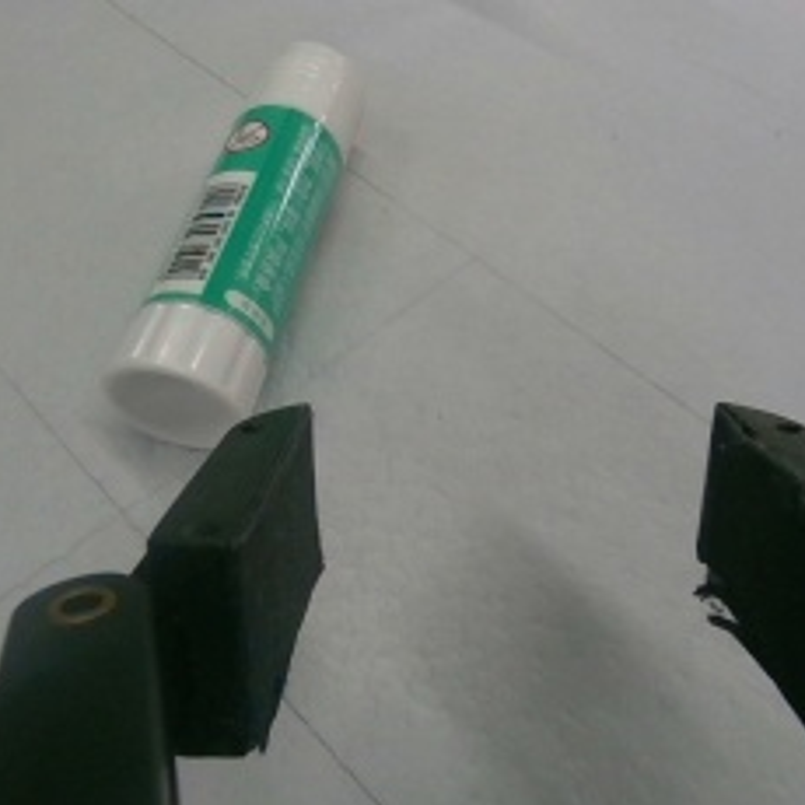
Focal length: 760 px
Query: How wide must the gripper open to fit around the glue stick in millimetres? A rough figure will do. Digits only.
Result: 21
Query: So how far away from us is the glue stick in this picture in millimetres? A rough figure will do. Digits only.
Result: 124
